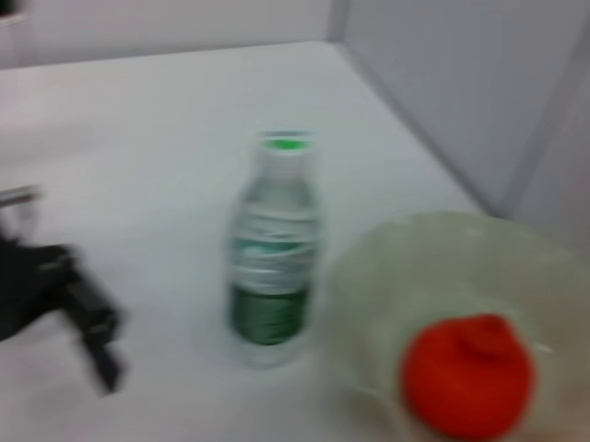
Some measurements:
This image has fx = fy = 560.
[request] depth from camera for the point at <525, 83>
A rough figure will do.
[reply] 48 cm.
[request] Tell me how far into the scene the point at <564, 29> sits, measured from the camera. A rough figure will do.
[reply] 43 cm.
[request] Let me know the depth of the point at <378, 242>. A rough figure will do.
[reply] 42 cm.
[request] Of the point at <527, 334> and the point at <269, 284>, which sits deeper in the scene?
[reply] The point at <527, 334>.
[request] If you stretched a string from the point at <378, 242> straight to the point at <527, 334>, how long would it be? A rough figure will do.
[reply] 14 cm.
[request] What depth does the camera see the point at <285, 175> at? A rough figure will do.
[reply] 30 cm.
[request] How far into the scene is the point at <83, 14>, counting from the camera? A rough figure will do.
[reply] 67 cm.
